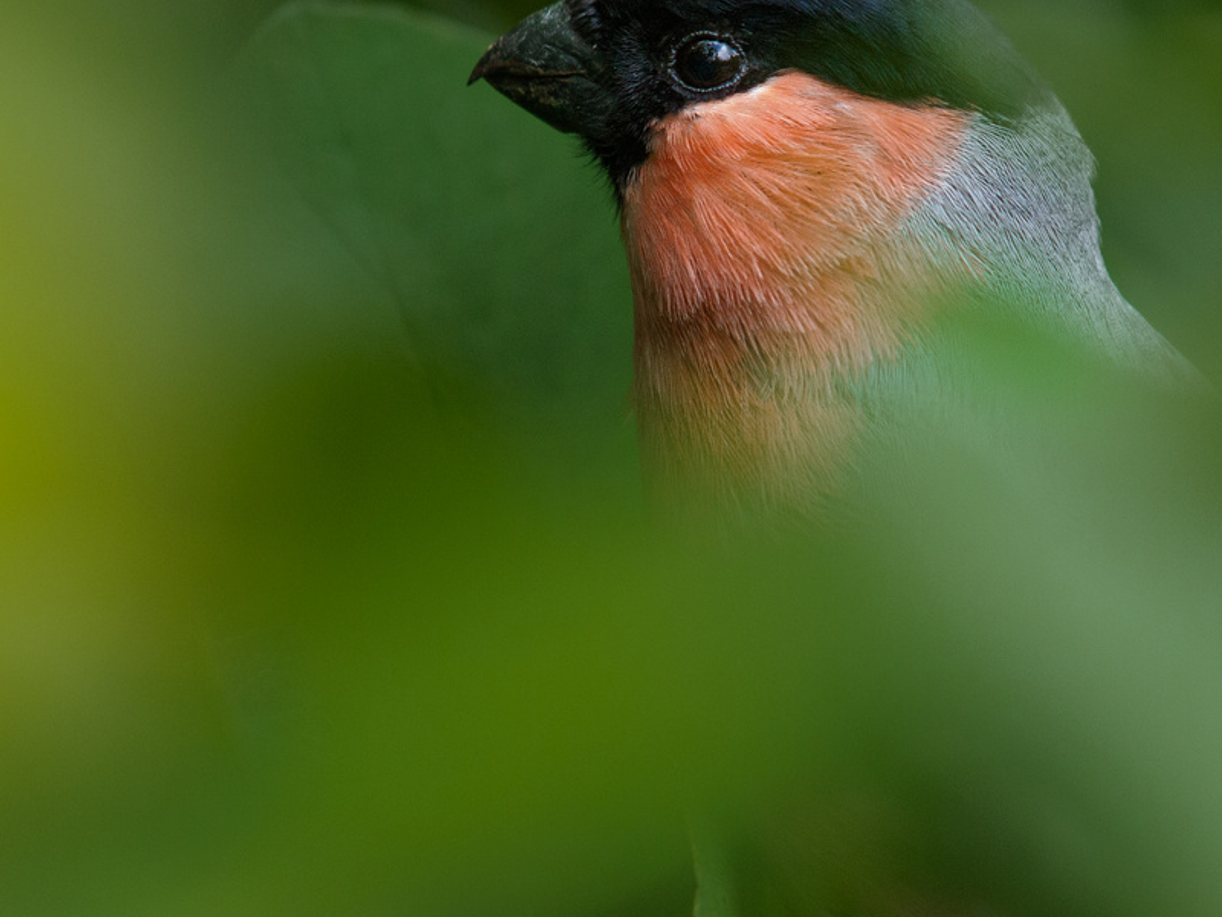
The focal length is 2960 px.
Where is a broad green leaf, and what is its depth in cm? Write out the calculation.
Location: (451, 199)
Endpoints: (287, 6), (617, 398)
Span in the image = √((617 − 287)² + (398 − 6)²) = 512 px
Actual span ≈ 3.4 cm
Distance from the camera = focal length × actual span ÷ span in the image = 2960 × 3.4 ÷ 512 = 19.7 cm
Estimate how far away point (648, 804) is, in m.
0.106
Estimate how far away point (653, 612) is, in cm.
10.6
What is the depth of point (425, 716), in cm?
10.7
